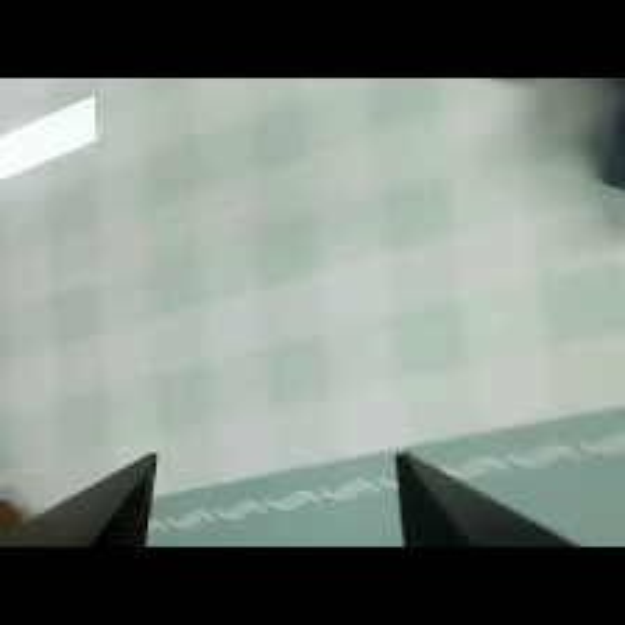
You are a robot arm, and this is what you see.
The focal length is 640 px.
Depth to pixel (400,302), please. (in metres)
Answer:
around 0.365 m
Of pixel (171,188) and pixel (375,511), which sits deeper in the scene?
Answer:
pixel (171,188)
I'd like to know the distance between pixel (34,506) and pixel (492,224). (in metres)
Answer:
around 0.351 m
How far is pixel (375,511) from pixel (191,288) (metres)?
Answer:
around 0.180 m
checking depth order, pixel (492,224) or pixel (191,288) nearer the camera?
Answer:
pixel (492,224)
